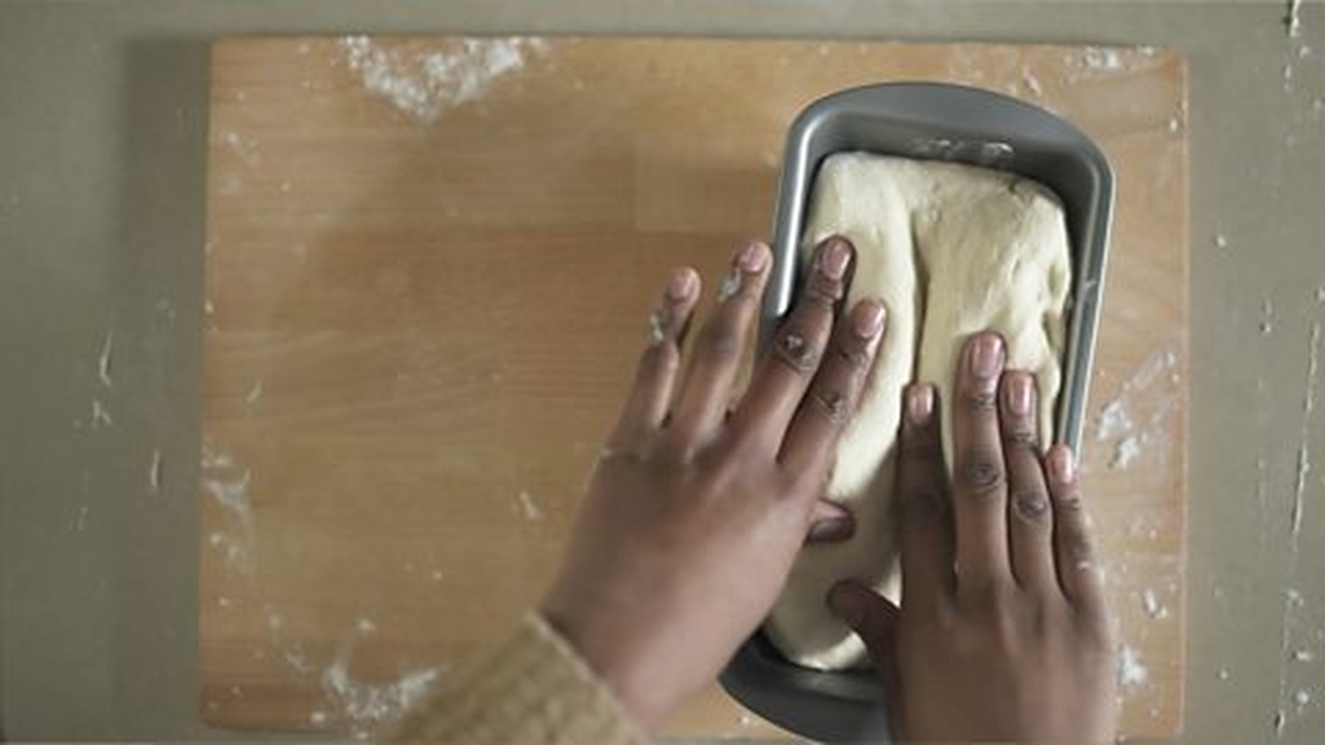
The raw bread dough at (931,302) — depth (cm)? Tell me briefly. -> The raw bread dough at (931,302) has a depth from the camera of 70.3 cm.
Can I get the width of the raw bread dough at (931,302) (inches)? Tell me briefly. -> To fit around the raw bread dough at (931,302), the fingers should spread 4.2 in.
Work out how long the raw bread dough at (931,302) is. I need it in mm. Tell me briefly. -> End to end, the raw bread dough at (931,302) spans about 200 mm.
